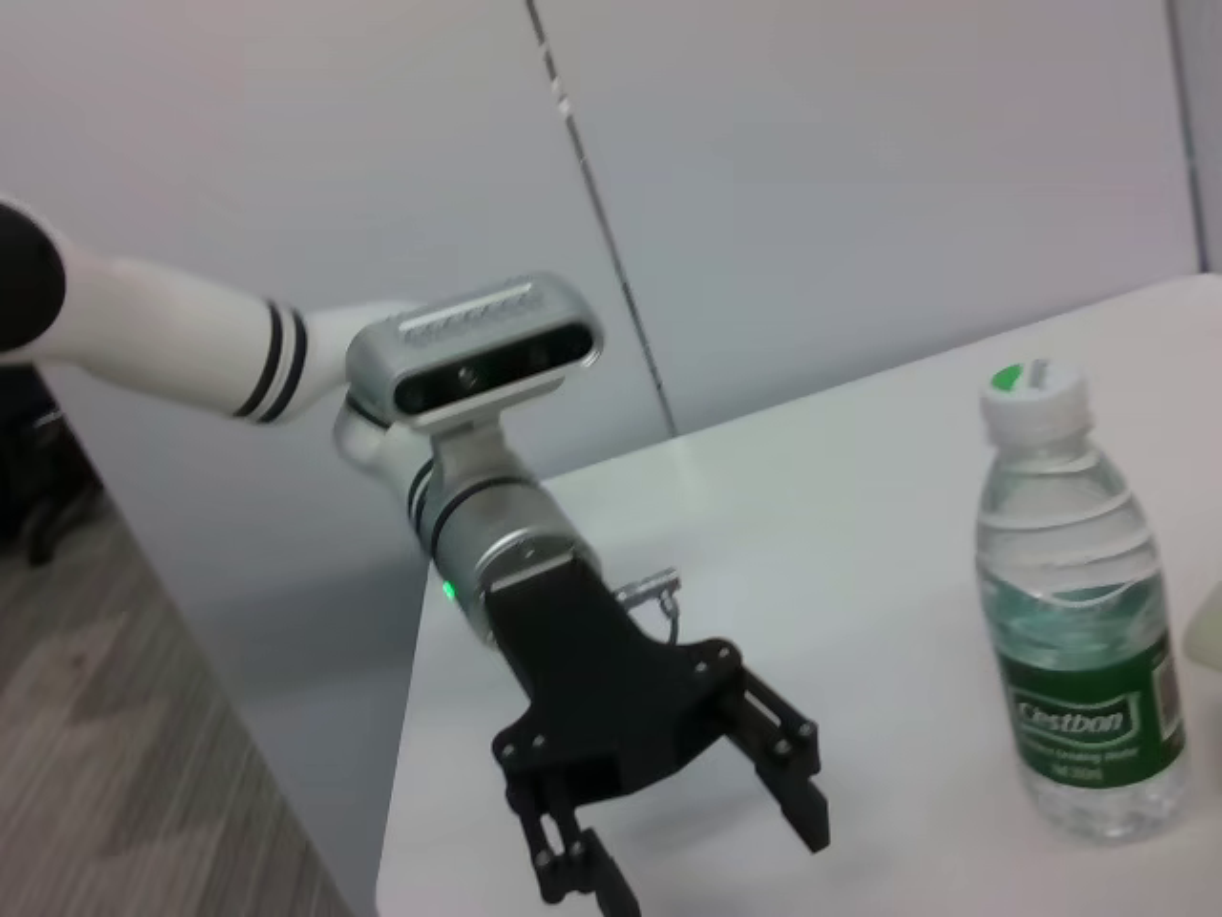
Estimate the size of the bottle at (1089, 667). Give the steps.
Physical span ≈ 17.9 cm
Endpoints: (1022, 362), (1128, 840)
Span in pixels = √((1128 - 1022)² + (840 - 362)²) = 490 px
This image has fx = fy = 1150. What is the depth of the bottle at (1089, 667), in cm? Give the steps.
Distance = focal length × physical span / span in pixels = 1150 × 17.9 / 490 = 42.0 cm
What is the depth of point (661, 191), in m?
0.793
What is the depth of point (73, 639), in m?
2.607
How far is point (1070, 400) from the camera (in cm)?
36.1
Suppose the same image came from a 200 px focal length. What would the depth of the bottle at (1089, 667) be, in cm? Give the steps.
Distance = focal length × physical span / span in pixels = 200 × 17.9 / 490 = 7.3 cm
